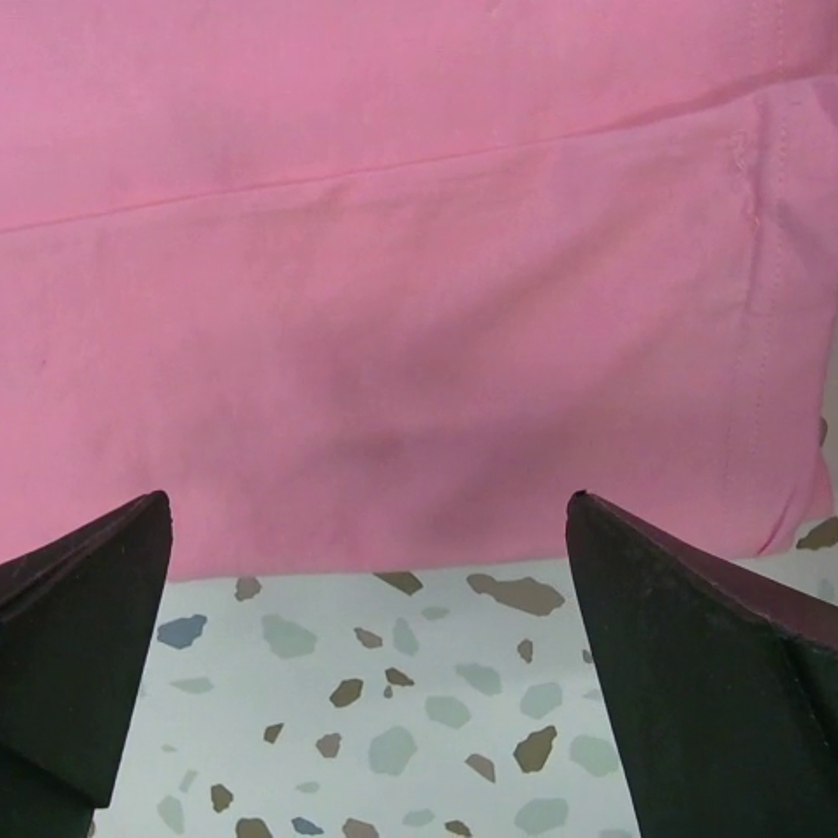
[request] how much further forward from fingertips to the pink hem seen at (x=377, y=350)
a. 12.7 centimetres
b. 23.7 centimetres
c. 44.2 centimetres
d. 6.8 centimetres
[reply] d
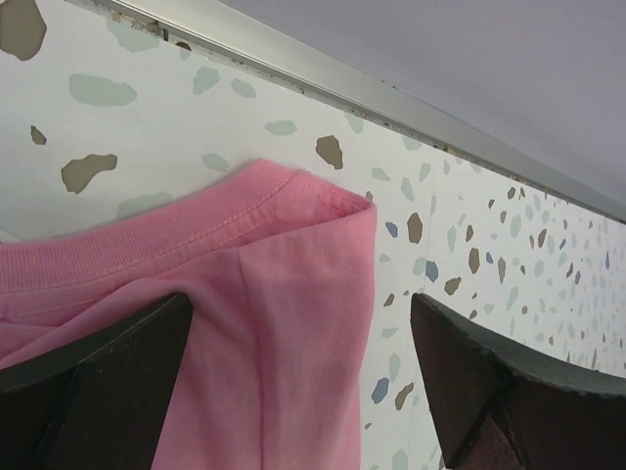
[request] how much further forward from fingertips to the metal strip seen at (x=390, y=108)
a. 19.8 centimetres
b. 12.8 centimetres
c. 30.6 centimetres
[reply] b
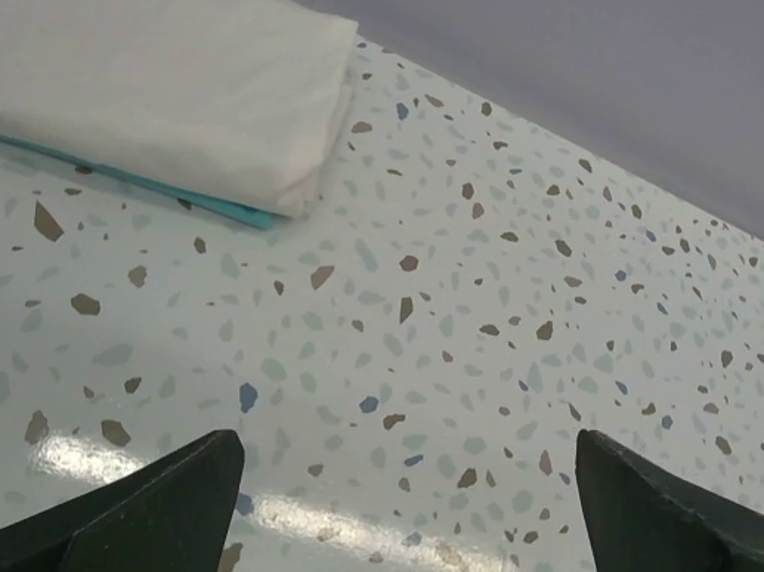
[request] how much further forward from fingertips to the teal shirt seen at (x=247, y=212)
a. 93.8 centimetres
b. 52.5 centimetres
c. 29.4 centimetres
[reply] c
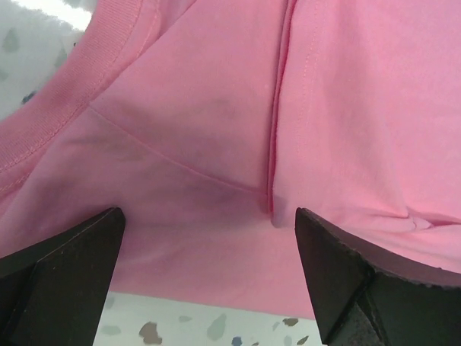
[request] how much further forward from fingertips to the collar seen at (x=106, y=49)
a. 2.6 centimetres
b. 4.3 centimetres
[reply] b
